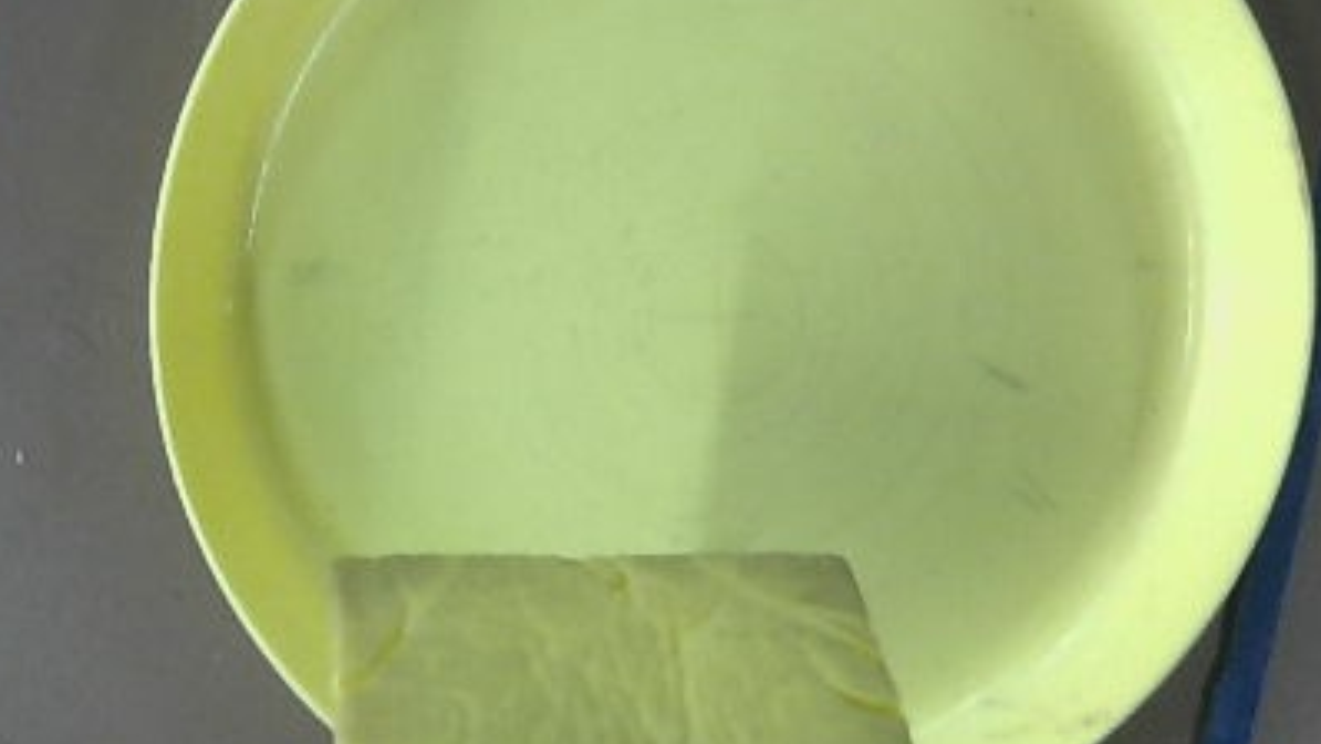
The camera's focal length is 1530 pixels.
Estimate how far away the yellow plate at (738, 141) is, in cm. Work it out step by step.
Real size ≈ 18.3 cm
Edges: (178, 145), (1306, 342)
Size in the image = sqrt((1306 - 178)^2 + (342 - 145)^2) = 1145 px
Depth = focal length * real size / size in the image = 1530 * 18.3 / 1145 = 24.5 cm
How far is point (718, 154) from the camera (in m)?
0.256
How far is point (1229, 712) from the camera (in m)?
0.274
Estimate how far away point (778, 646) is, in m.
0.156
